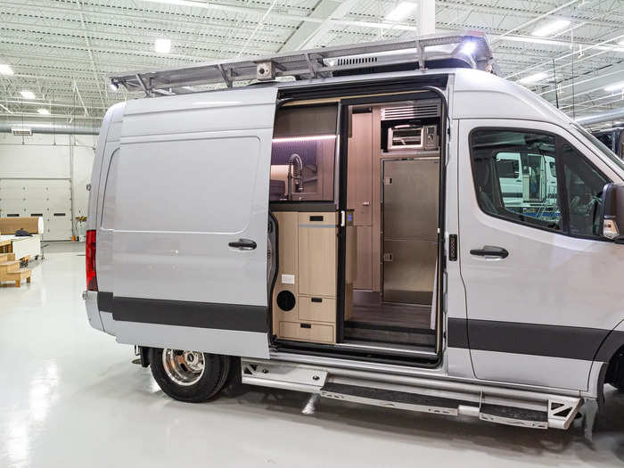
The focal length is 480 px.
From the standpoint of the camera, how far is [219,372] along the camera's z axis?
3484 mm

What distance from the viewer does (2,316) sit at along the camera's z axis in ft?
21.3

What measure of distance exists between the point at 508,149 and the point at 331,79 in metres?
1.22

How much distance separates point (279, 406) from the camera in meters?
3.52

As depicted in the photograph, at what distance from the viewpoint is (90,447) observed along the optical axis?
295 centimetres

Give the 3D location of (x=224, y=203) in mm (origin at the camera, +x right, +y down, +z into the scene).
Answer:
(-593, -205, 3229)

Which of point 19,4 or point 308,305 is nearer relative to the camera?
point 308,305

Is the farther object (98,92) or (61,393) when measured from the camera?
(98,92)

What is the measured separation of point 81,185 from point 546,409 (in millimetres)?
20877

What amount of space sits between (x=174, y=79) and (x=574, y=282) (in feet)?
9.83

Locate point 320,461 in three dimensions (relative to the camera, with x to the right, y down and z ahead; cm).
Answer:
(5, 131, 275)

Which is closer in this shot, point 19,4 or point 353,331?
point 353,331

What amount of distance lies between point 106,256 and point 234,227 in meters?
1.13

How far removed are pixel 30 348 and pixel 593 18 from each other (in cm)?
1184

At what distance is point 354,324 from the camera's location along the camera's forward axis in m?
3.55

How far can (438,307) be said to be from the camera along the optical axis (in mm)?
2975

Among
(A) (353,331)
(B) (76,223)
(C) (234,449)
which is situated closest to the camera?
(C) (234,449)

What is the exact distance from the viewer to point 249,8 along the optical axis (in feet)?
28.7

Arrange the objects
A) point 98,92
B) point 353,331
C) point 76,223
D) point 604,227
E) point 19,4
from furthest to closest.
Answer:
1. point 76,223
2. point 98,92
3. point 19,4
4. point 353,331
5. point 604,227

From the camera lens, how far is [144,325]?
136 inches

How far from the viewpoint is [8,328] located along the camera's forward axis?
5.84 metres

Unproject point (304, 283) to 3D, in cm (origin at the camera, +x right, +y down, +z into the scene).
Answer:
(-5, 35, 339)

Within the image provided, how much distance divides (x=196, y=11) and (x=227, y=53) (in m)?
2.51
